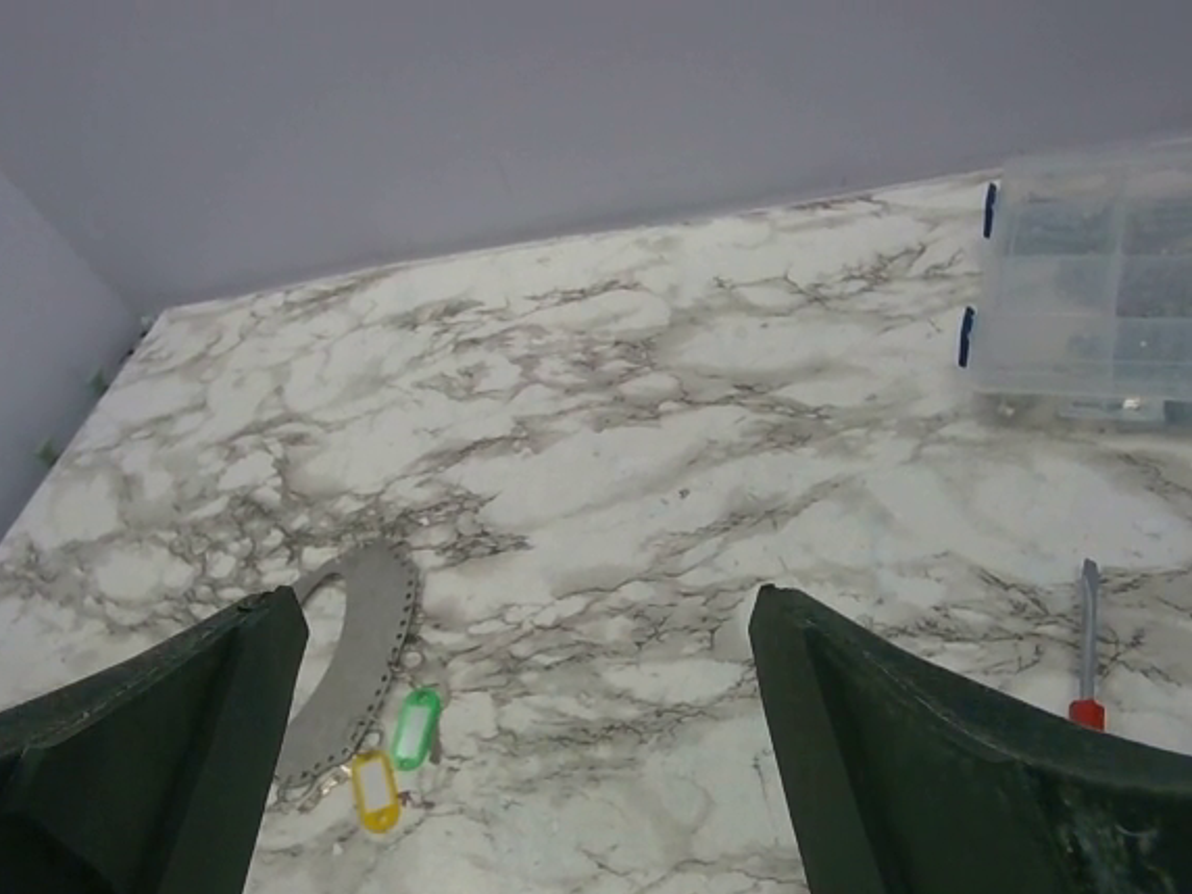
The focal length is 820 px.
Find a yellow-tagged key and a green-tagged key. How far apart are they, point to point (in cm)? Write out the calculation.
Yellow-tagged key: pixel (369, 772), depth ≈ 47.0 cm
Green-tagged key: pixel (419, 707), depth ≈ 48.5 cm
Offset across the image ≈ 4.3 cm
Depth offset = 48.5 - 47.0 = 1.5 cm
Distance = sqrt(offset across the image^2 + depth offset^2) = sqrt(4.3^2 + 1.5^2) = 4.6 cm
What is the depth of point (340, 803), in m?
0.467
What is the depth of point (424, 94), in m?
0.665
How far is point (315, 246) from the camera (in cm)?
82.8
